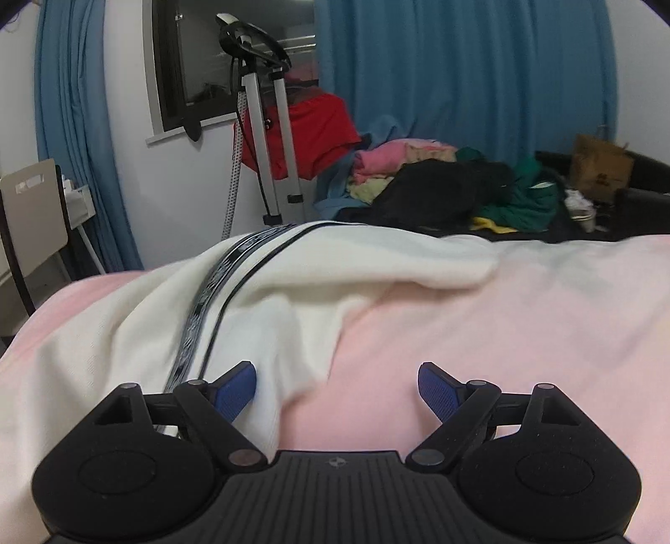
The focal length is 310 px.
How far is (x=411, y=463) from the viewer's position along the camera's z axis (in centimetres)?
6.1

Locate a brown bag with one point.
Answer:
[599, 168]

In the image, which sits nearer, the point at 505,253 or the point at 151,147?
the point at 505,253

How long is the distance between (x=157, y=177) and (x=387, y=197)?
1242 mm

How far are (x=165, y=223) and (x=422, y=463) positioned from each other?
1.778 m

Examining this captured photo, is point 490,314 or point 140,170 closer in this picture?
point 490,314

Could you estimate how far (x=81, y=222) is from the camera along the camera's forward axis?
1.107 meters

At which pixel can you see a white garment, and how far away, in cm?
(293,268), 19.8 cm

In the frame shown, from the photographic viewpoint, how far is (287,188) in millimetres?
1042

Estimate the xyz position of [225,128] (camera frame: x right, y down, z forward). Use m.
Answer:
(-0.546, -0.783, 1.274)

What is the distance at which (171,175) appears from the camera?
136.8 centimetres

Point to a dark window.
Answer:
(189, 55)

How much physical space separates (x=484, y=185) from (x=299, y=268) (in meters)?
0.787

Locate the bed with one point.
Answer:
(524, 318)

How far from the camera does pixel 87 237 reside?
4.092 ft

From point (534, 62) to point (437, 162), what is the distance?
994mm

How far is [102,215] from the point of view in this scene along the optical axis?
132.2cm

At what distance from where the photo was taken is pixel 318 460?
61 millimetres

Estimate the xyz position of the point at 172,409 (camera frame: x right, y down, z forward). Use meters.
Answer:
(-0.053, 0.036, 0.085)

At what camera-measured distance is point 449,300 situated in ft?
0.805

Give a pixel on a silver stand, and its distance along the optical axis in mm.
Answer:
(258,138), 745 mm

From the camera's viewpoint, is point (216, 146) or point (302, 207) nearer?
point (302, 207)
